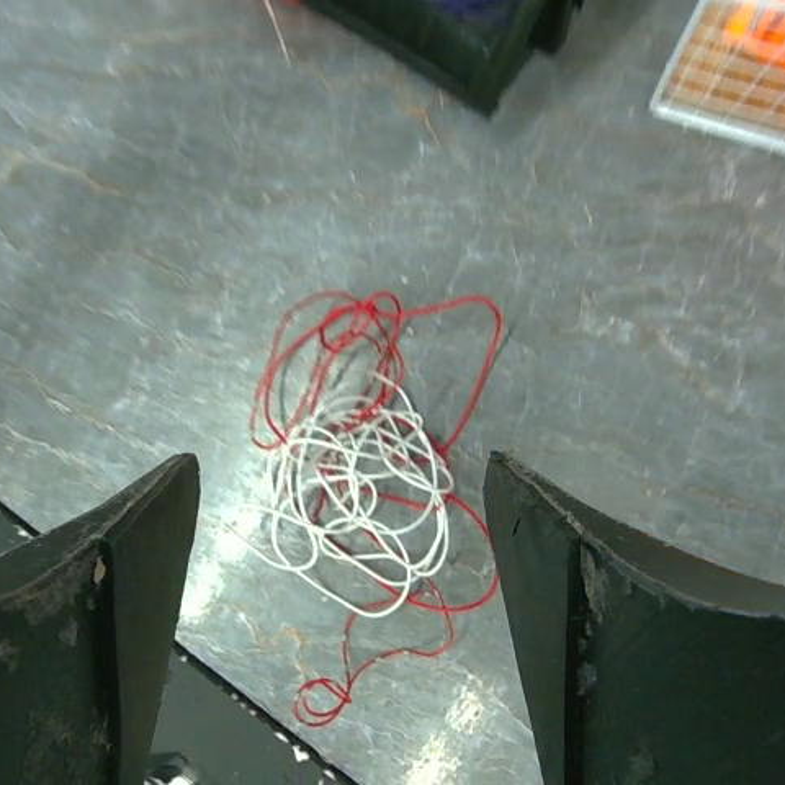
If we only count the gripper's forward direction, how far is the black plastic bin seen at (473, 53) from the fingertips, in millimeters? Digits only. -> 212
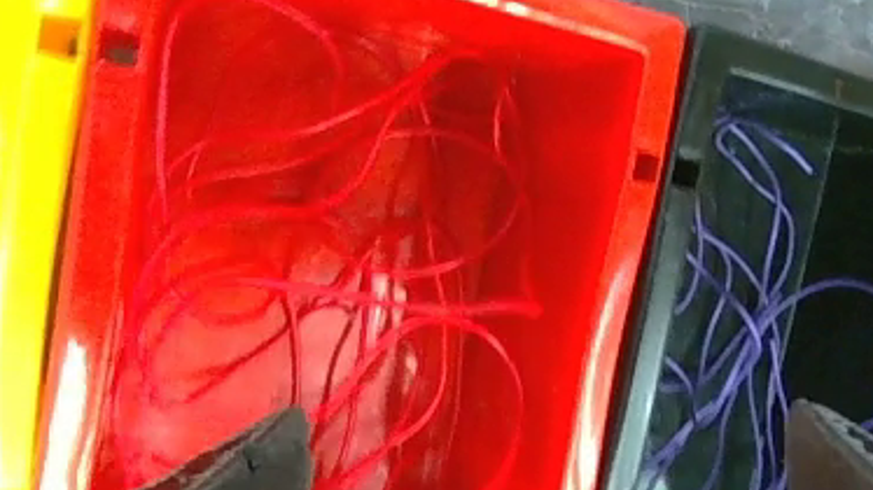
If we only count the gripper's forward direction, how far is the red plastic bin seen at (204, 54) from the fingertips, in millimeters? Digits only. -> 119
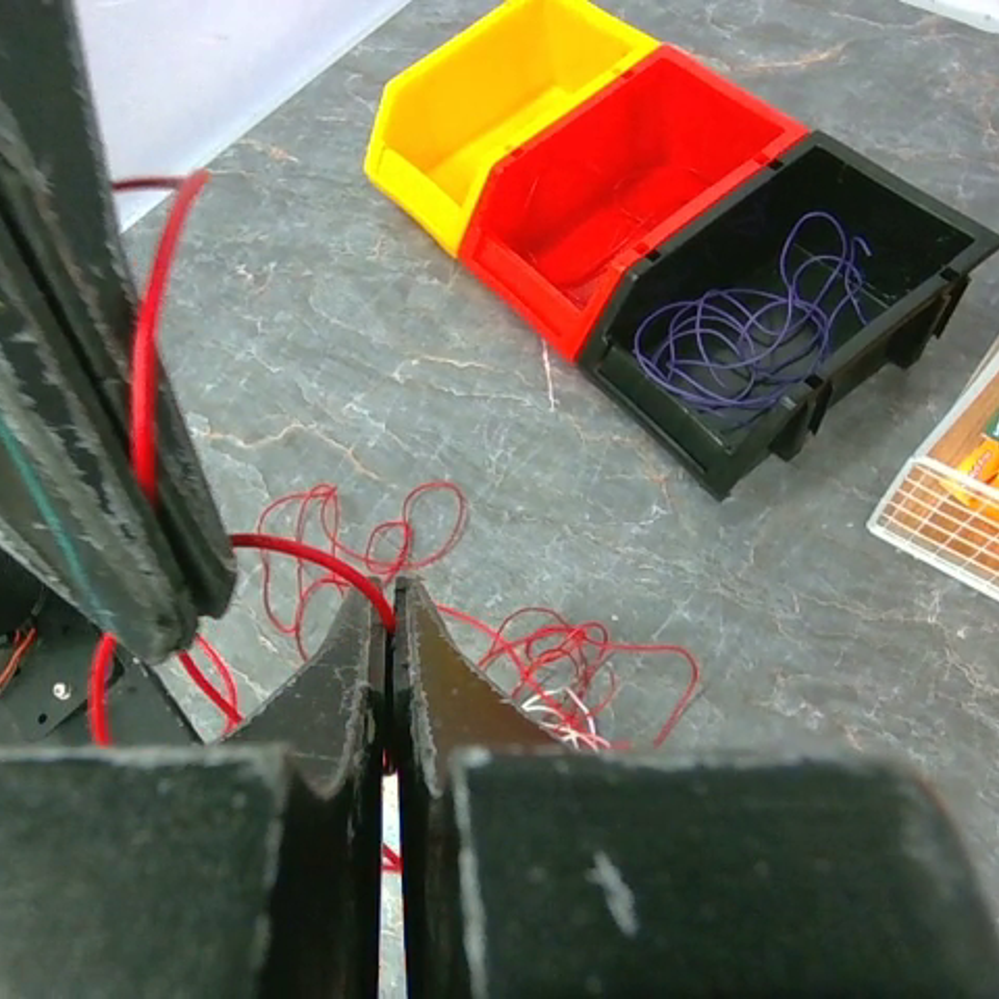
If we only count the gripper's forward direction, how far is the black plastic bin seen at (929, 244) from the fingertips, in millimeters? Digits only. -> 290
